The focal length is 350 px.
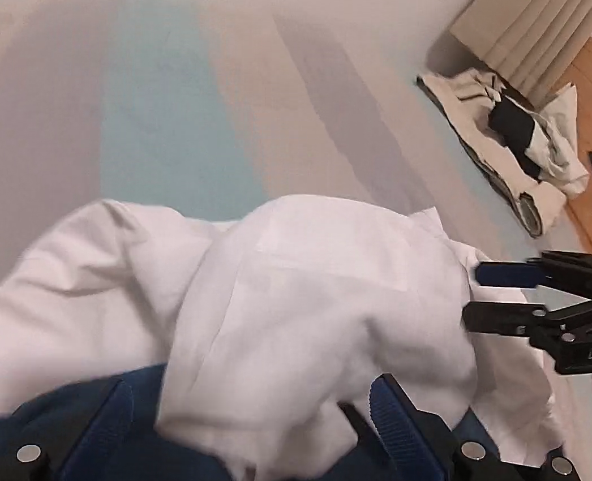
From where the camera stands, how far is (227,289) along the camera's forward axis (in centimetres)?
14.9

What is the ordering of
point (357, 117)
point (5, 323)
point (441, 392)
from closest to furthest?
point (5, 323)
point (441, 392)
point (357, 117)

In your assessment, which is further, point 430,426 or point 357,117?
point 357,117

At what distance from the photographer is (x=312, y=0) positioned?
0.664 m

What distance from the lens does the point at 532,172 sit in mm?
731

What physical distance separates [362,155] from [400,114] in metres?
0.226

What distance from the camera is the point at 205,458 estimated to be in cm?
13.7

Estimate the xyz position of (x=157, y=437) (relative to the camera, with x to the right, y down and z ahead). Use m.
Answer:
(-0.063, 0.090, 0.134)

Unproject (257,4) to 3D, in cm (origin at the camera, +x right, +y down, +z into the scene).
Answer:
(-6.2, -52.0, 63.5)

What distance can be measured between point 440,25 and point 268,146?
2.664 feet

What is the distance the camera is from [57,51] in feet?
1.103

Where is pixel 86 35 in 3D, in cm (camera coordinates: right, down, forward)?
(-28.2, -31.5, 37.7)

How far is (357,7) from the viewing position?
70.8 centimetres

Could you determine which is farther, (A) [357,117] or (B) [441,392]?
(A) [357,117]

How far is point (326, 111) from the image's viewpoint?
484 mm

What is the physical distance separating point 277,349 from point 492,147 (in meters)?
0.775

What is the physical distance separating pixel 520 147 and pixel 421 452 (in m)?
0.889

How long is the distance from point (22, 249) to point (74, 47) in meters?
0.335

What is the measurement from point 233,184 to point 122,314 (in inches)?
6.43

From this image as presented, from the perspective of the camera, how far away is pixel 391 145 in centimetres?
51.4

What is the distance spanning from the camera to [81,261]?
0.184 metres

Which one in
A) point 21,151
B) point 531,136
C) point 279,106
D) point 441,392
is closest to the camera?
point 441,392
